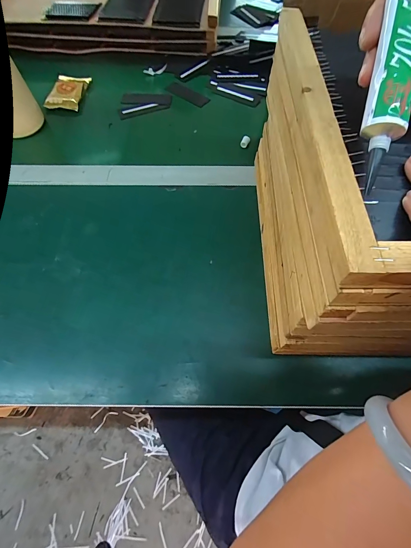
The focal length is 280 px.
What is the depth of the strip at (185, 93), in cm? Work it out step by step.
Endpoints: (169, 85), (206, 104)
Real size: about 8.1 cm
Size in the image = sqrt((206 - 169)^2 + (104 - 85)^2) = 42 px
Distance from the camera = focal length * real size / size in the image = 280 * 8.1 / 42 = 54.0 cm
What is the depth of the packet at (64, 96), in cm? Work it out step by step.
Endpoints: (43, 106), (91, 78)
Real size: about 10.5 cm
Size in the image = sqrt((91 - 43)^2 + (106 - 78)^2) = 56 px
Distance from the camera = focal length * real size / size in the image = 280 * 10.5 / 56 = 52.5 cm
